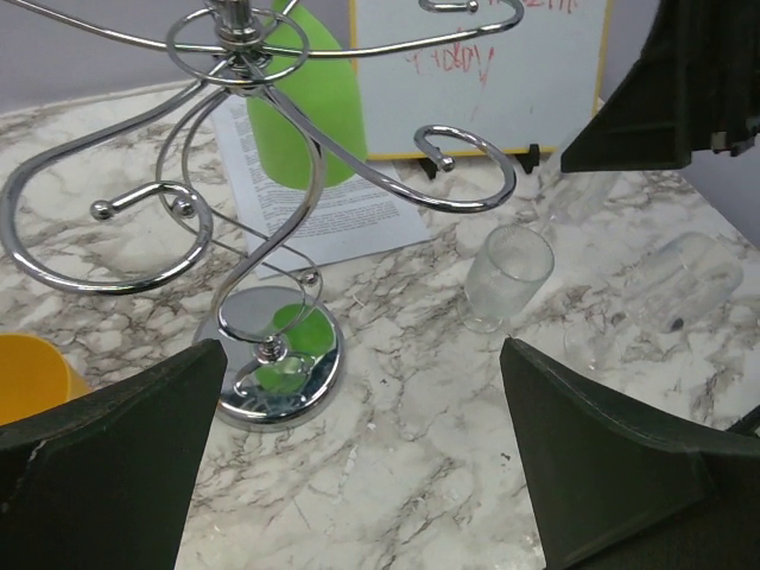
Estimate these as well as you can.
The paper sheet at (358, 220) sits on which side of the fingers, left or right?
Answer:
From what I can see, left.
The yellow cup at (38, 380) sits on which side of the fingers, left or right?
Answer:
From what I can see, left.
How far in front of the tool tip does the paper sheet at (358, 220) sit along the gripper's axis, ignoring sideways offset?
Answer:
34.5 cm from the fingertips.
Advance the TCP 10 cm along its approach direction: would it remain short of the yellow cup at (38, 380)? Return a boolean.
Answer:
false
